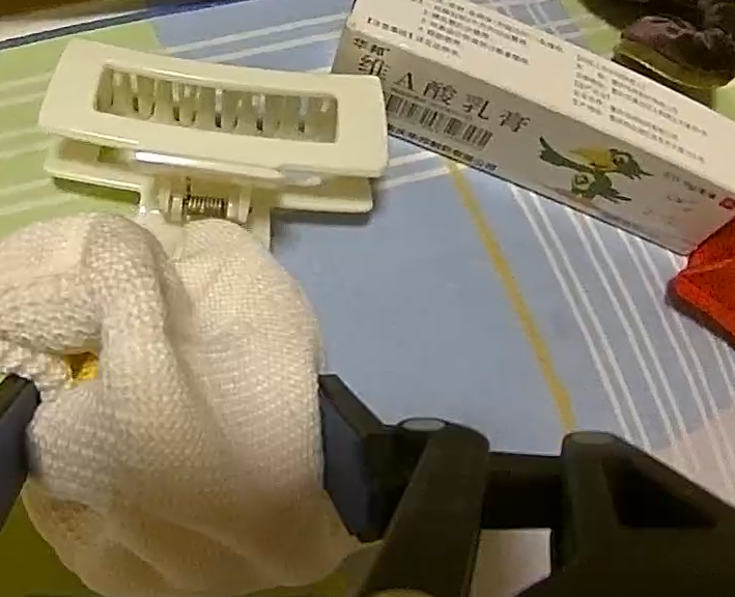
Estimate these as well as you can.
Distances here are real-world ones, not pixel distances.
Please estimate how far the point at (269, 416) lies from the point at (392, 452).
Around 0.029 m, point to point.
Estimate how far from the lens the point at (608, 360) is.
About 0.216 m.
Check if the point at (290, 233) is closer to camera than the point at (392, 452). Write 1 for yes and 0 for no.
0
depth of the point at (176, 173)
The depth is 0.182 m.
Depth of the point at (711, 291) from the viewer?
Roughly 0.221 m.
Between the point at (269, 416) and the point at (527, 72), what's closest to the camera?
The closer one is the point at (269, 416).
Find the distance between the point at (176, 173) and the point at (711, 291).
About 0.160 m, straight-line.
